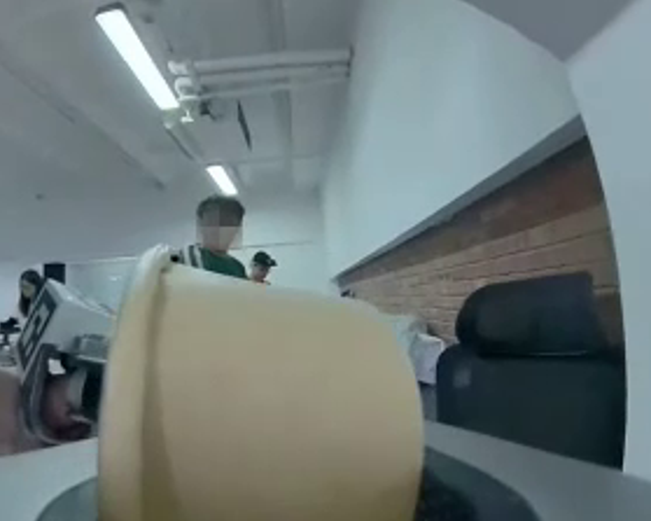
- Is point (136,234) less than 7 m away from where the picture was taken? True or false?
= true
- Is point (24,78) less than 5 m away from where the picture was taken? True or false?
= true
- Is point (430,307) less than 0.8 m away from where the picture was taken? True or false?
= false
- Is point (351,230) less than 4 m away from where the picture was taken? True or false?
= true
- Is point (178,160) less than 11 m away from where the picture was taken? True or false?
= true
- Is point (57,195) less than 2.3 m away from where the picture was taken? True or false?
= false
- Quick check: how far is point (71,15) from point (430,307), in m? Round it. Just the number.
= 3.1
